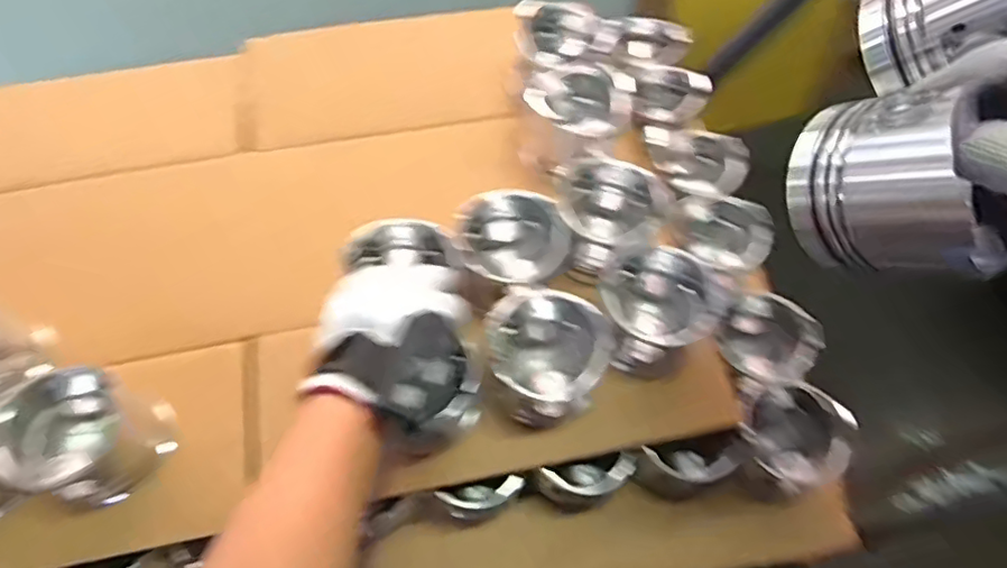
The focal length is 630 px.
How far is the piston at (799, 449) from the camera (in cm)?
58.6
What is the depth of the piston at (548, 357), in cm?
51.5
